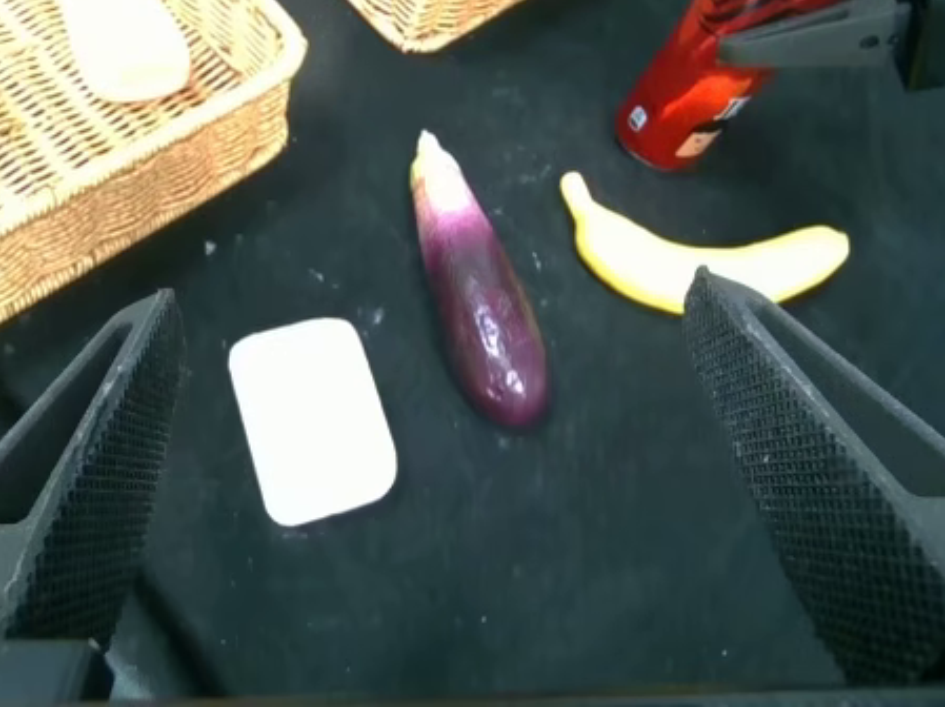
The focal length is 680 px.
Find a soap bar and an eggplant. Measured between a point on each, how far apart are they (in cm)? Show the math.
Soap bar: pixel (314, 421), depth ≈ 29.5 cm
Eggplant: pixel (491, 335), depth ≈ 31.6 cm
Offset in the image plane ≈ 8.8 cm
Depth offset = 31.6 - 29.5 = 2.1 cm
Distance = √(offset in the image plane² + depth offset²) = √(8.8² + 2.1²) = 9.0 cm
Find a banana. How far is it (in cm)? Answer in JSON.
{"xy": [647, 266], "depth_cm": 36.6}
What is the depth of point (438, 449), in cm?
32.5
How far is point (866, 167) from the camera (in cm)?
47.1
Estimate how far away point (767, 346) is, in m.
0.10
